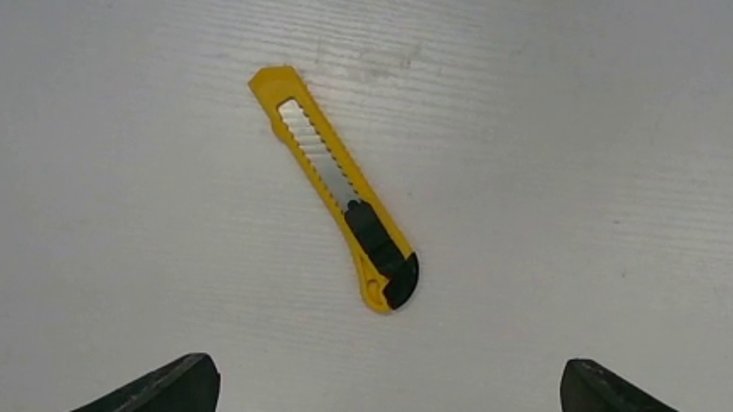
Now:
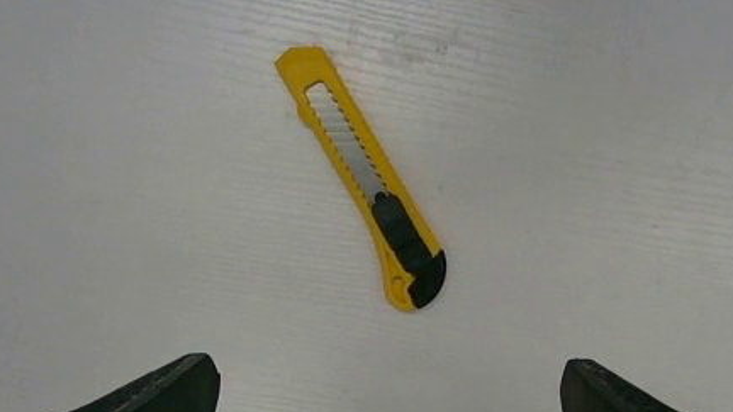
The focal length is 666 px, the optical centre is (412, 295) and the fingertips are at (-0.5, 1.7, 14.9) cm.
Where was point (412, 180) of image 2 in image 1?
[382, 187]
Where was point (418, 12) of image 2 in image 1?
[381, 31]
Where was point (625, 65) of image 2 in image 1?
[578, 71]
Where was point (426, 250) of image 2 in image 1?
[399, 252]
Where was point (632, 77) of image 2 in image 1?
[585, 82]
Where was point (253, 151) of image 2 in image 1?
[231, 167]
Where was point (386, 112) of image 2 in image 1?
[355, 125]
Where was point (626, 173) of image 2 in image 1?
[587, 173]
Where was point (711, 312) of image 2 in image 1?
[676, 302]
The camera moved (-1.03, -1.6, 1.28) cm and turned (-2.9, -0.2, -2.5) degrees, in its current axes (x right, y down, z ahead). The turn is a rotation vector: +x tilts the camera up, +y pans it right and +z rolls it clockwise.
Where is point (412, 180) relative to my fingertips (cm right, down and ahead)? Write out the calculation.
Same point in image 1: (382, 187)
Lens distortion: small
Corrected for the turn = (382, 187) rotated by (2.9, 0.2, 2.5) degrees = (390, 151)
Disparity in y = 151 - 180 = -29 px
Pixels from centre = 151 - 295 = -144 px
Depth = (focal length * move down - pixels from centre * move ahead) / disparity = (666 * (-1.6) - (-144) * 1.28) / (-29) = (-1065.6 - (-184.32)) / (-29) = -881.28 / (-29) = 30.4 cm
Right of the camera = (x - centre x) * depth / focal length = (412 - 412) * 30.4 / 666 = 0.0 cm
Down from the camera = (y - centre y) * depth / focal length = (180 - 295) * 30.4 / 666 = -5.2 cm
From the fingertips = (right, down, depth) - fingertips = (0.0, -5.2, 30.4) - (-0.5, 1.7, 14.9) = (0.5, -6.9, 15.5) cm
Is that point where the fingertips would close? no
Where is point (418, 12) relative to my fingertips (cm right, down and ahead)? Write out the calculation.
Same point in image 1: (381, 31)
Lens distortion: small
Corrected for the turn = (381, 31) rotated by (2.9, 0.2, 2.5) degrees = (395, -10)
Disparity in x = 395 - 418 = -23 px
Pixels from centre = 395 - 412 = -17 px
Depth = (focal length * move right - pixels from centre * move ahead) / disparity = (666 * (-1.03) - (-17) * 1.28) / (-23) = (-685.98 - (-21.76)) / (-23) = -664.22 / (-23) = 28.9 cm
Right of the camera = (x - centre x) * depth / focal length = (418 - 412) * 28.9 / 666 = 0.3 cm
Down from the camera = (y - centre y) * depth / focal length = (12 - 295) * 28.9 / 666 = -12.3 cm
From the fingertips = (right, down, depth) - fingertips = (0.3, -12.3, 28.9) - (-0.5, 1.7, 14.9) = (0.8, -14.0, 14.0) cm
Is that point where the fingertips would close? no
